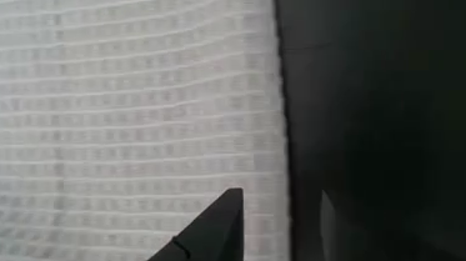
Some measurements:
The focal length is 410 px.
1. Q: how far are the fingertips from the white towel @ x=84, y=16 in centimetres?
approx 13.5 centimeters
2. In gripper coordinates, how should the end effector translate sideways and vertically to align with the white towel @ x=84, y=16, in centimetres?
8.5 centimeters to the left, then 4.5 centimeters up
